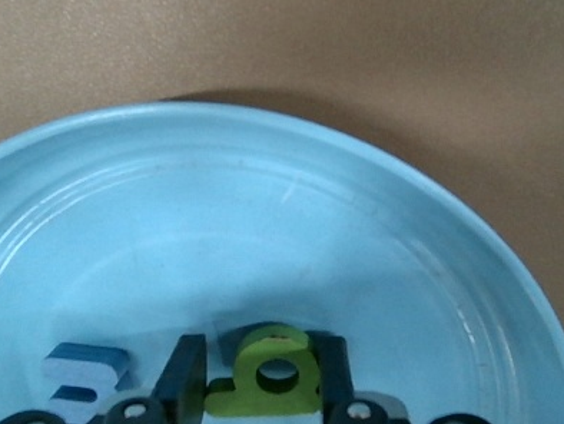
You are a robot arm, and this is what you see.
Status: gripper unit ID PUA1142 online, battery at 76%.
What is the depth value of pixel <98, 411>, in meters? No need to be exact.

about 0.16 meters

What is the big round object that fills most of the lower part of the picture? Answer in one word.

Plate

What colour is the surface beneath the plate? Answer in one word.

Brown

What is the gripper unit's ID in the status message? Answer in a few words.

PUA1142

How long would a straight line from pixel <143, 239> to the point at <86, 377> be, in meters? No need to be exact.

about 0.05 meters

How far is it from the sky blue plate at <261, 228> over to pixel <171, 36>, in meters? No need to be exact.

about 0.06 meters

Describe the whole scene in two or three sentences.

A large light blue plate rests on a plain brown surface. Near the bottom of the picture, black gripper fingers are on either side of a green piece with a round hole, shaped like a letter or number. A blue piece that looks like a number three lies to the left of the gripper.

